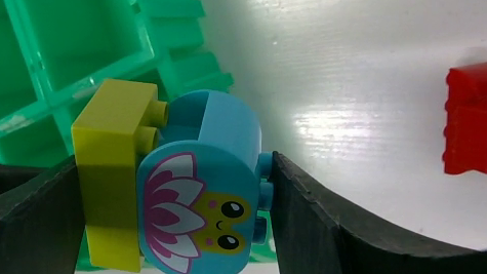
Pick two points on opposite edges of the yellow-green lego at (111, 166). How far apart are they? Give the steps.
Actual size ≈ 6.9 cm
Endpoints: (94, 265), (126, 81)
Apparent size = sqrt((126 - 94)^2 + (265 - 81)^2) = 187 px
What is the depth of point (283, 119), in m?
0.312
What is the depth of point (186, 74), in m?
0.274
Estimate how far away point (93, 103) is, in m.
0.134
